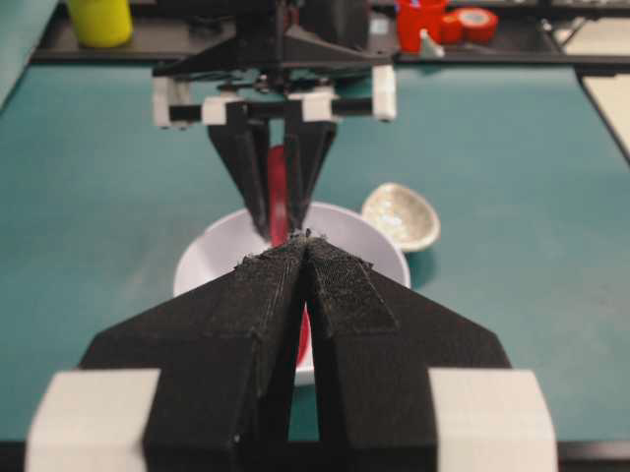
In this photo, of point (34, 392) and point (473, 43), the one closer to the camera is point (34, 392).
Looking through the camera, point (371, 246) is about 16.6 in away.
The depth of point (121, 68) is 26.0 in.
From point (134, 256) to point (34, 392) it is 4.7 in.
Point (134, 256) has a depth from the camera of 17.9 in.
